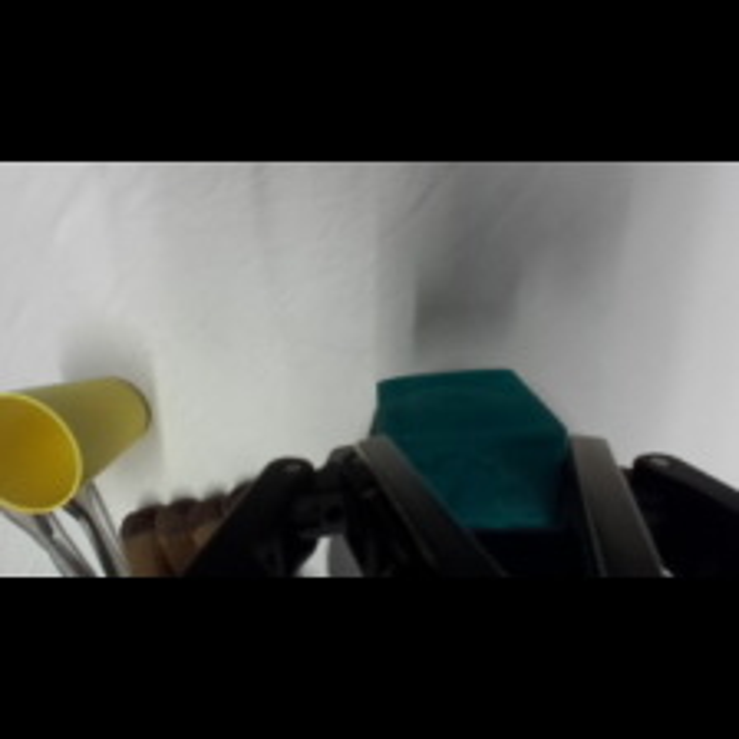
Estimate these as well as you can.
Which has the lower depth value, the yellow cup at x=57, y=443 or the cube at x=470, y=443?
That's the cube.
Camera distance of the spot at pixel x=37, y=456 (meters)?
Depth: 0.28 m.
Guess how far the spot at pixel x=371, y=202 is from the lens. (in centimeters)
I'd say 26 cm.
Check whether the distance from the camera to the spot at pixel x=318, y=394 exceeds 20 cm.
yes
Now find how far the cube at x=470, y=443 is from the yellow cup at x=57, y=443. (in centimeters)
About 31 cm apart.
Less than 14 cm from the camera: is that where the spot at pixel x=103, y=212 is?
no
